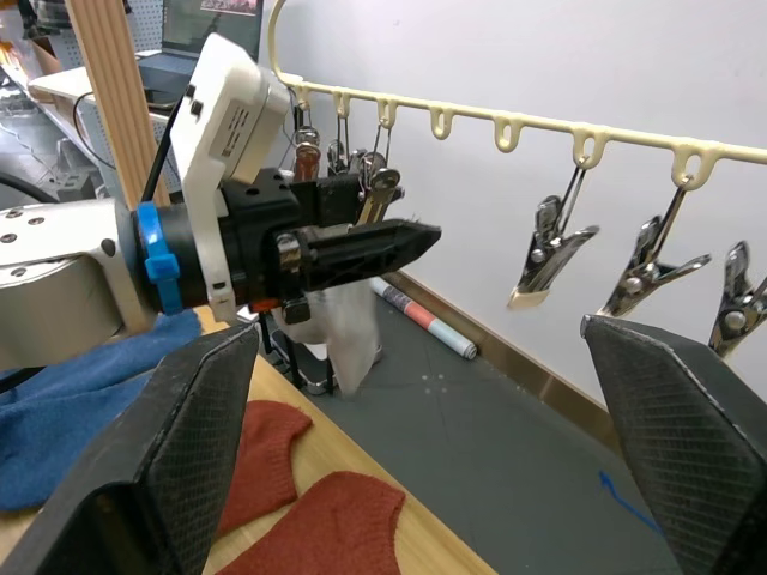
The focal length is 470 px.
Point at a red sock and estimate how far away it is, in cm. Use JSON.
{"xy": [261, 488], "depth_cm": 32.4}
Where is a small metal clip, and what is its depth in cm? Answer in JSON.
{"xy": [752, 306], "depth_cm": 15.8}
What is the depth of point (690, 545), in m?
0.07
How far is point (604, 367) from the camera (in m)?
0.10
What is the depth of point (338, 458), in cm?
34.8
